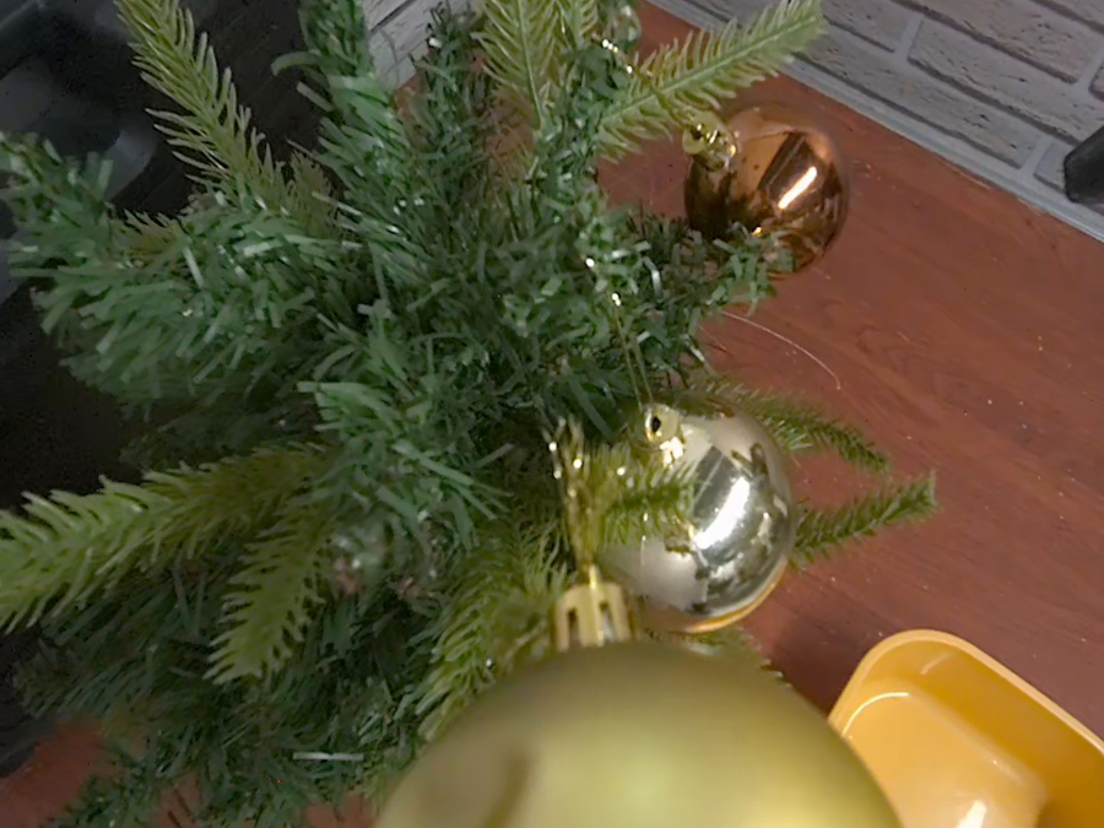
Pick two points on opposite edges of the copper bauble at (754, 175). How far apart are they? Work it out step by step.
Actual size ≈ 4.8 cm
Opposite edges: (689, 151), (847, 211)
Size in pixels = sqrt((847 - 689)^2 + (211 - 151)^2) = 169 px
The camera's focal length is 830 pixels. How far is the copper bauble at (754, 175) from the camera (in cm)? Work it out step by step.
Depth = focal length * actual size / size in pixels = 830 * 4.8 / 169 = 23.6 cm
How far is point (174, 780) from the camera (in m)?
0.224
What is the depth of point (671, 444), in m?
0.172
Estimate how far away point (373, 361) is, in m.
0.158
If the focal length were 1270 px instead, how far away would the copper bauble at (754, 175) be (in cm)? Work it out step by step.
Depth = focal length * actual size / size in pixels = 1270 * 4.8 / 169 = 36.1 cm
